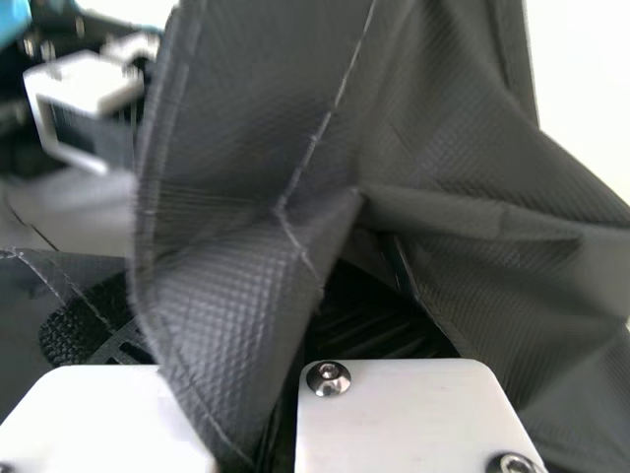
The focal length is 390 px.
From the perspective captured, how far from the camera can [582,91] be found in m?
0.31

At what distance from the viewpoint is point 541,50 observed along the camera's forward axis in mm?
306

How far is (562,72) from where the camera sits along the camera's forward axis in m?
0.31

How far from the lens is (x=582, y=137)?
0.35 m

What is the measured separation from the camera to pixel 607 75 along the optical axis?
289 millimetres
